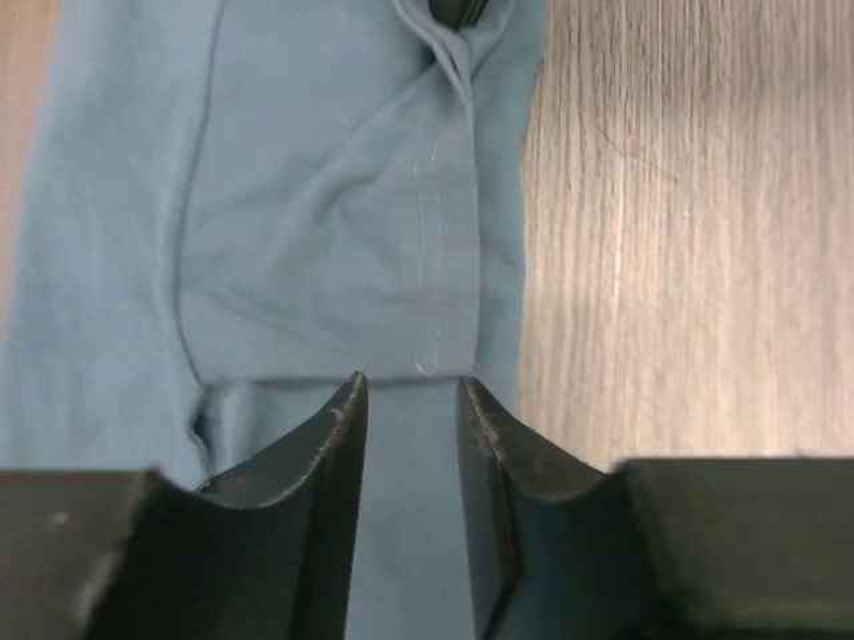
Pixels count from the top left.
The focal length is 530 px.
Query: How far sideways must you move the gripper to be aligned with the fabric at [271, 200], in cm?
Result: left: 6.0
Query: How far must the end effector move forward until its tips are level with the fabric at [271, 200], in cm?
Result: 9.5
